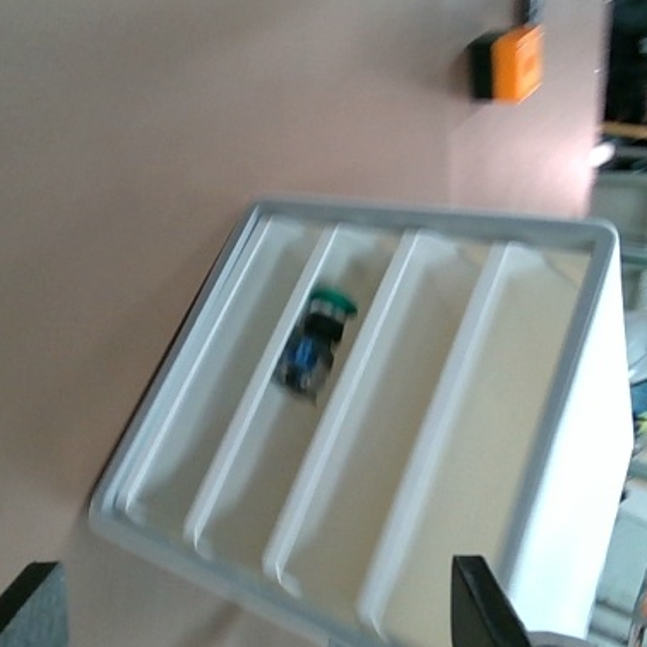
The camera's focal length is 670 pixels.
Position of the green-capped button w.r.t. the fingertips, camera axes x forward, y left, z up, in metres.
(0.309, -0.018, 0.050)
